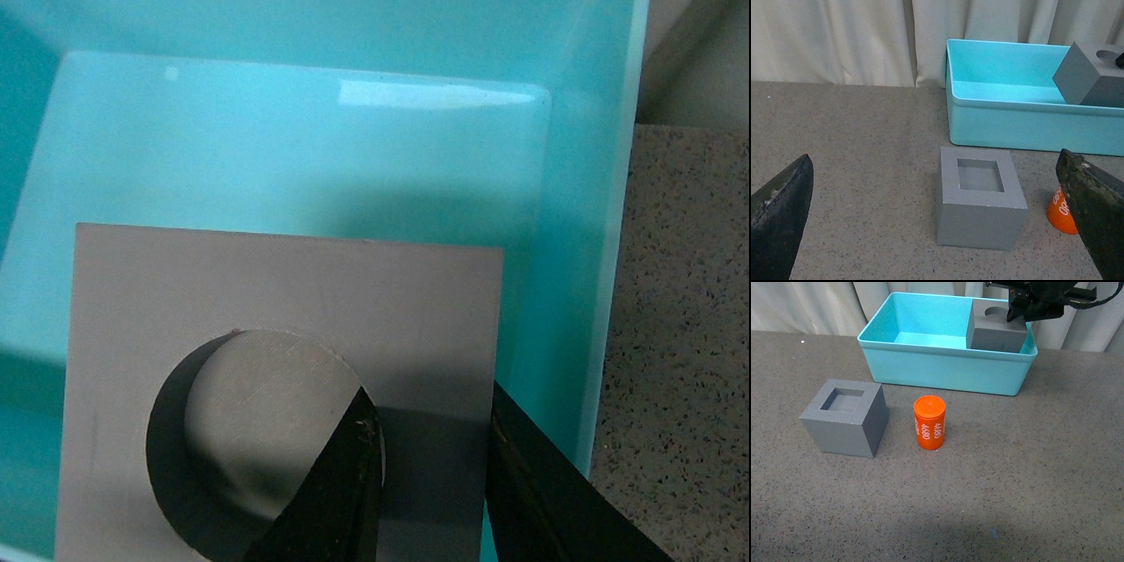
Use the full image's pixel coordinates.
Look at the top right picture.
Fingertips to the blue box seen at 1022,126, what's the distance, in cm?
approx. 40.4 cm
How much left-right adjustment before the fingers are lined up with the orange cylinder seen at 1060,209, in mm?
188 mm to the right
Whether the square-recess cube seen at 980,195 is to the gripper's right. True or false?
true
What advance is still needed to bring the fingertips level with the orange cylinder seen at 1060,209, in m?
approx. 0.174 m
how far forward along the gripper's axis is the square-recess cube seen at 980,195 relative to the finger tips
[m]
approx. 0.152 m
